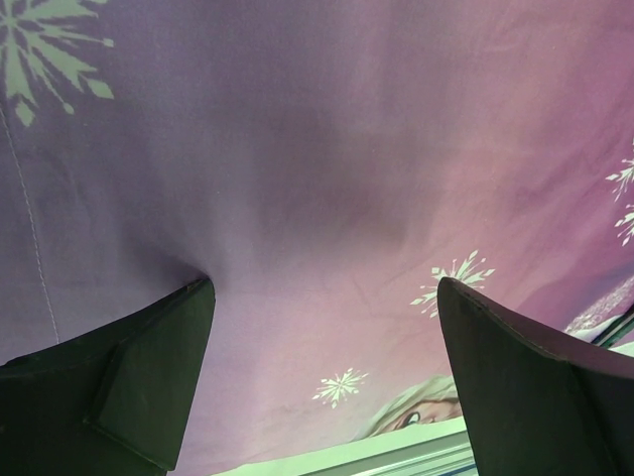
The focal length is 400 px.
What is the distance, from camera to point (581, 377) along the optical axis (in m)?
0.064

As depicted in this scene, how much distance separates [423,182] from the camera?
147mm

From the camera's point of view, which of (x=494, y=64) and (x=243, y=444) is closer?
(x=494, y=64)

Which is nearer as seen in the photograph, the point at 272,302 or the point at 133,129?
the point at 133,129

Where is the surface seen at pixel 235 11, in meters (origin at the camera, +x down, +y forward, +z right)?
(-0.056, 0.097, -0.020)

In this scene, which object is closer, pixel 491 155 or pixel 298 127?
pixel 298 127

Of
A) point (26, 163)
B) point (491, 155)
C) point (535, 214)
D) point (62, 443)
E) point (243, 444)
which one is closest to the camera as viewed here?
point (62, 443)

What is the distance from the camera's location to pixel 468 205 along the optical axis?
160 mm

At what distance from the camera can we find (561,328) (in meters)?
0.280

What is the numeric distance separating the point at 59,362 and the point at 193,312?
54 millimetres

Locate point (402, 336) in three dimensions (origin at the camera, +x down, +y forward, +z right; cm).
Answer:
(5.4, 21.4, 4.7)

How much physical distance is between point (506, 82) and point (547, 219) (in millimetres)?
76

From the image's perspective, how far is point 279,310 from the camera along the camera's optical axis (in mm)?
170

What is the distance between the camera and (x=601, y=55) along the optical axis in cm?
13.6

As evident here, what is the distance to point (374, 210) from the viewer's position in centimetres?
14.9

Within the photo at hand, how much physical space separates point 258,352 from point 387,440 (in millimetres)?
188

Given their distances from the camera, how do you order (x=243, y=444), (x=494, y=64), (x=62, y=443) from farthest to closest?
(x=243, y=444) → (x=494, y=64) → (x=62, y=443)

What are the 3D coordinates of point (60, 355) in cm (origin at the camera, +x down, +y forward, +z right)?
(2.4, 7.9, -5.2)

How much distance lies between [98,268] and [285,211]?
0.212 ft

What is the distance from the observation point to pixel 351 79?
0.380 ft

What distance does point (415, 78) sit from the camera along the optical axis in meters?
0.122

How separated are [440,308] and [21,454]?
12.4 cm

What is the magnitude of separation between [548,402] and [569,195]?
13.0 centimetres
